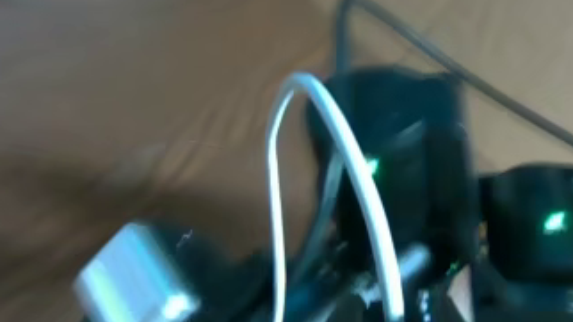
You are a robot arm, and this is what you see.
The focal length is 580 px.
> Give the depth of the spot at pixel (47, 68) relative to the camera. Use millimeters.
approx. 620 millimeters
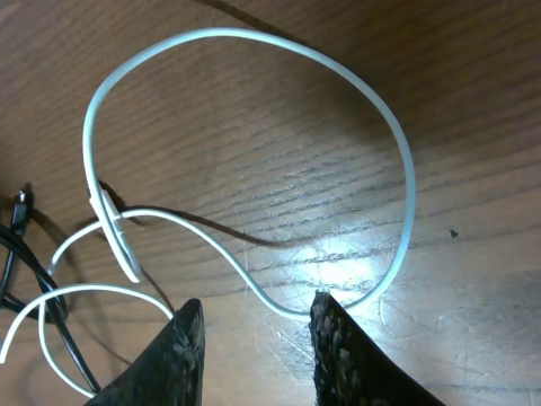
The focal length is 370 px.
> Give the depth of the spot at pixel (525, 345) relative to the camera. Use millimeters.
approx. 147 millimeters
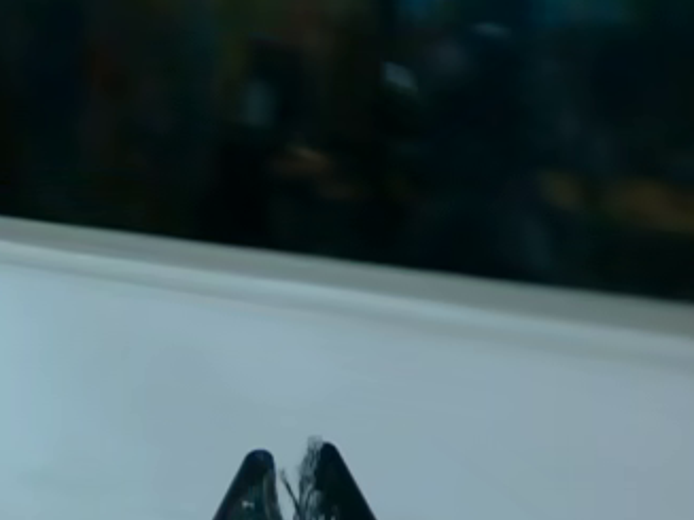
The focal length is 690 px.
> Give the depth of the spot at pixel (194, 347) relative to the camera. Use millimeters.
approx. 537 millimeters
